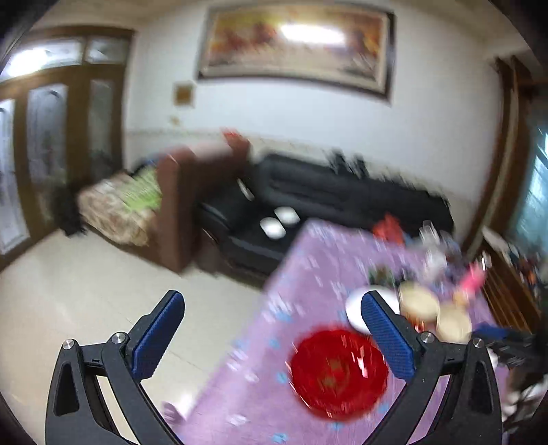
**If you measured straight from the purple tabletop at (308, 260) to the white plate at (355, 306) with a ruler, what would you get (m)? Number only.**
0.22

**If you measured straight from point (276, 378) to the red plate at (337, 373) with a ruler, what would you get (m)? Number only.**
0.12

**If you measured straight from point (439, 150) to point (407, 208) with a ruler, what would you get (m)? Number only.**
0.67

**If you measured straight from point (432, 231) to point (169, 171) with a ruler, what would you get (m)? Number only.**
1.92

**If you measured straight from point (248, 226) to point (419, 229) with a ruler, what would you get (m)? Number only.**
1.37

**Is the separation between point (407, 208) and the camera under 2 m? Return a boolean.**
true

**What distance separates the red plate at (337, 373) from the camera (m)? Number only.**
0.33

